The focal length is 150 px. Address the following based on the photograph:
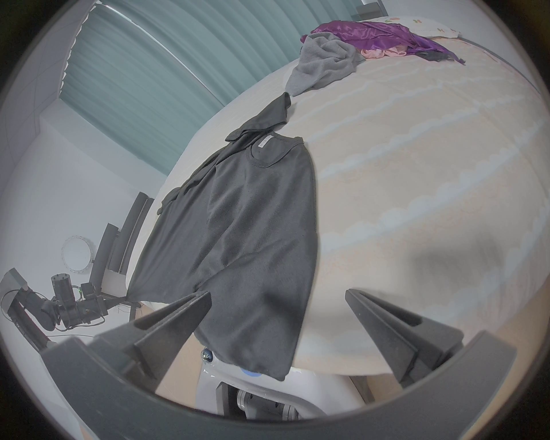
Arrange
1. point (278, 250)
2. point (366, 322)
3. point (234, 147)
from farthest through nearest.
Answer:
point (234, 147), point (278, 250), point (366, 322)

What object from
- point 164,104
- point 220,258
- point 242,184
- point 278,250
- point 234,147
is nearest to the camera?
point 278,250

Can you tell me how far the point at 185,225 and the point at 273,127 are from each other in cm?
26.9

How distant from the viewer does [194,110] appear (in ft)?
4.215

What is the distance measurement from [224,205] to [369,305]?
20.4 cm

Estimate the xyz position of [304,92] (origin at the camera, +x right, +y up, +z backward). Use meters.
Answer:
(0.070, 0.303, -0.280)

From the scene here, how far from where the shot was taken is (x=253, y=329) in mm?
109

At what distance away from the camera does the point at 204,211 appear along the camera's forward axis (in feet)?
0.870

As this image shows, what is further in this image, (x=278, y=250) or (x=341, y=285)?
(x=278, y=250)

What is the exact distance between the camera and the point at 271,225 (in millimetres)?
155

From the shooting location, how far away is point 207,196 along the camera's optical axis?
28.7cm

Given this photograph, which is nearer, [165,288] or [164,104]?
[165,288]

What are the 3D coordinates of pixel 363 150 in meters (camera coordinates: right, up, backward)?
(0.097, 0.076, -0.138)

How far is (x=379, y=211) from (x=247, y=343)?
15.8cm

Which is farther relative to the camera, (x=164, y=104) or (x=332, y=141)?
(x=164, y=104)

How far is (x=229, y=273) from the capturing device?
150 millimetres

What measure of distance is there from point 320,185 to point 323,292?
0.341 feet

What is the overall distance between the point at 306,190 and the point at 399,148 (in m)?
0.109

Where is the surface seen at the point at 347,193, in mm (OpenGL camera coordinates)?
(69, 25, -129)

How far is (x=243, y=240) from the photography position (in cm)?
16.7

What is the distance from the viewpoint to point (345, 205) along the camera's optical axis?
0.412ft

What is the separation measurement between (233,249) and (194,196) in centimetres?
22.4

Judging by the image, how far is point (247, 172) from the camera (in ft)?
0.751
